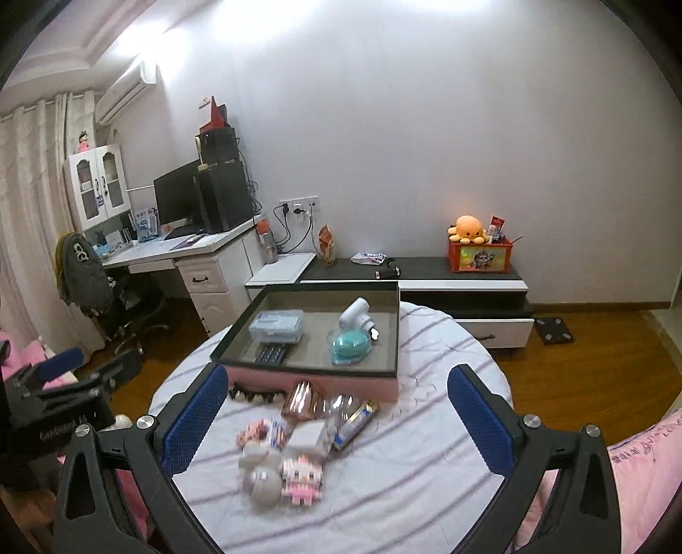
Question: Who is nearer to the camera, point (192,155) or point (205,141)?
Answer: point (205,141)

Question: Point (205,141) is how far from point (470,340)? In millimeters, please. Just the number.
Answer: 1485

Question: How much further away from here is point (443,270) than point (277,301)? In millimeters, please. Just the number.
Answer: 722

Question: Point (223,379) and point (470,340): which one is nearer to the camera?
Answer: point (223,379)

